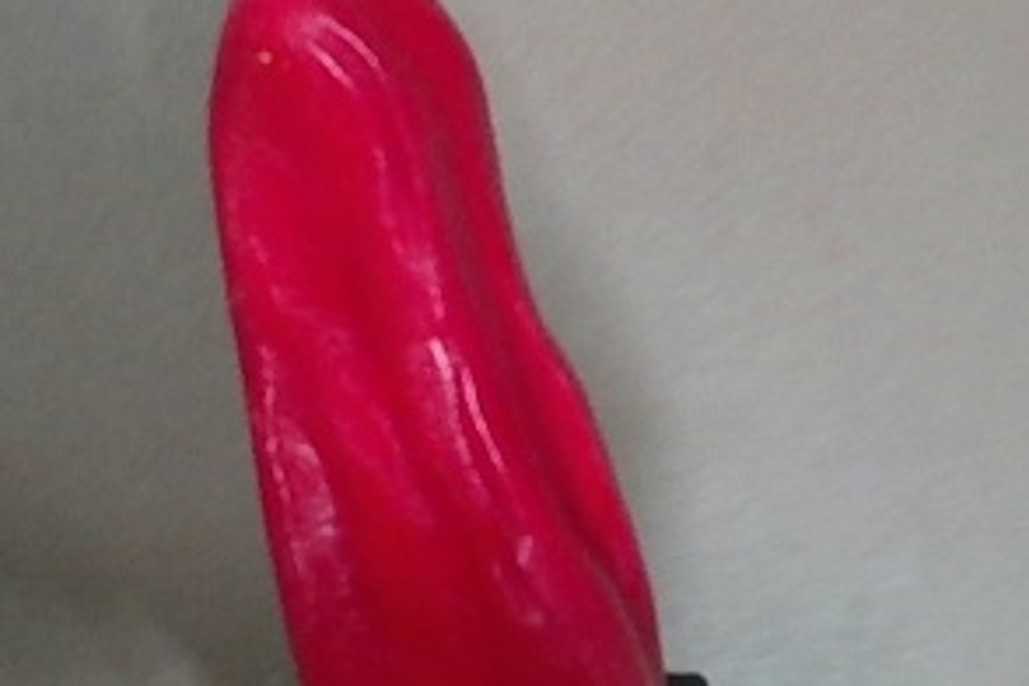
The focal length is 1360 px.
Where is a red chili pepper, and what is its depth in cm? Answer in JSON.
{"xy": [453, 537], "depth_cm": 11.6}
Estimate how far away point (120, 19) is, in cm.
15.4
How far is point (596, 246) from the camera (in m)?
0.166
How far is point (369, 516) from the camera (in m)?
0.116
